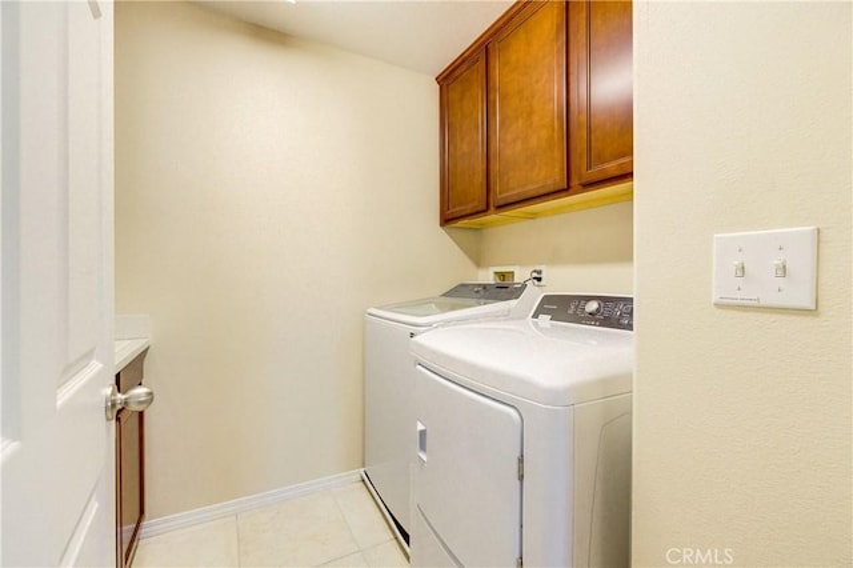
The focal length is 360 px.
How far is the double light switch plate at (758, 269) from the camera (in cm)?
52.7
